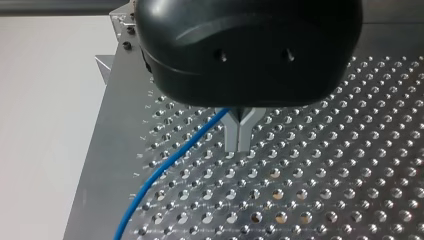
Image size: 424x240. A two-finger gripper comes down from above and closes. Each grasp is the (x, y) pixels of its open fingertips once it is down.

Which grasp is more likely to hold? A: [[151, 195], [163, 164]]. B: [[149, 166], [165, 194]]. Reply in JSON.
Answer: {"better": "B", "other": "too_narrow"}

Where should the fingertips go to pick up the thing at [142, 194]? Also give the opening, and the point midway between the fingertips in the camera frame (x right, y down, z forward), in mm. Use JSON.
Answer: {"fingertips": [[148, 163], [169, 195]], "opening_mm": 37, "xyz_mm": [-49, 43, 264]}

